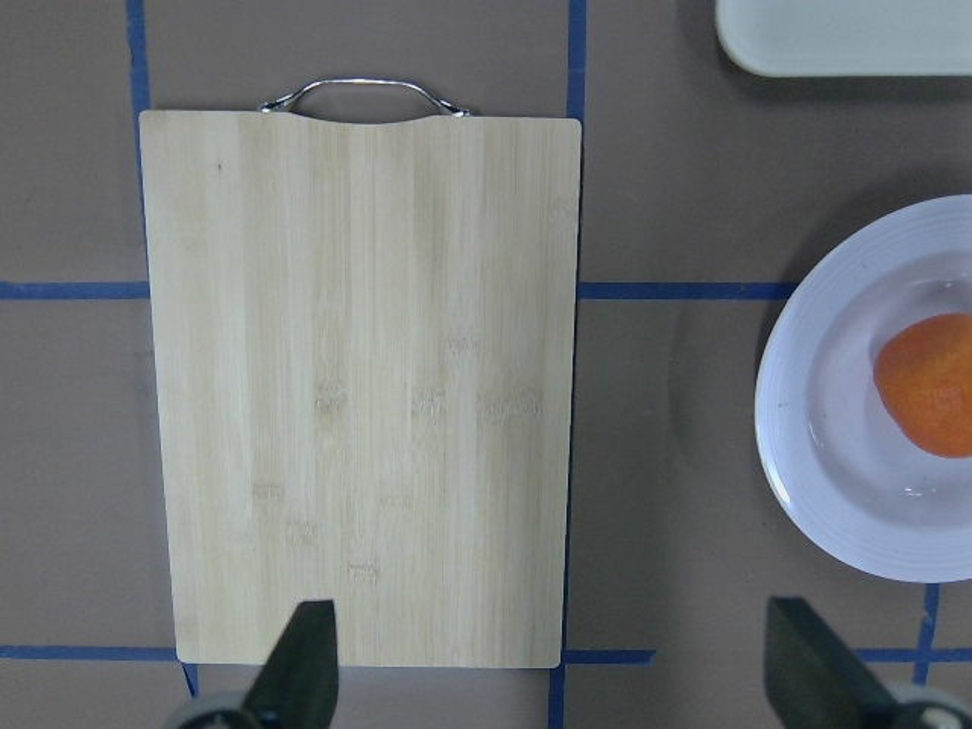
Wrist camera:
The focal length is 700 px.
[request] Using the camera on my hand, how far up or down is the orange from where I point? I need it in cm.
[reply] 3.2 up
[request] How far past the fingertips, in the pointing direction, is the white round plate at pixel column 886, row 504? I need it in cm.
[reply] 25.6
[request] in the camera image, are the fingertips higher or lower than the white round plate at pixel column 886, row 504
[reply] lower
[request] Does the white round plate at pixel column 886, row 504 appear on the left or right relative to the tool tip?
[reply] right
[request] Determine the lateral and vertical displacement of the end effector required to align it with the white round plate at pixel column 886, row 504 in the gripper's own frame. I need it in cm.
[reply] 22.1 right and 5.4 down
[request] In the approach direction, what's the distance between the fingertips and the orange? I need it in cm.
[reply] 22.7
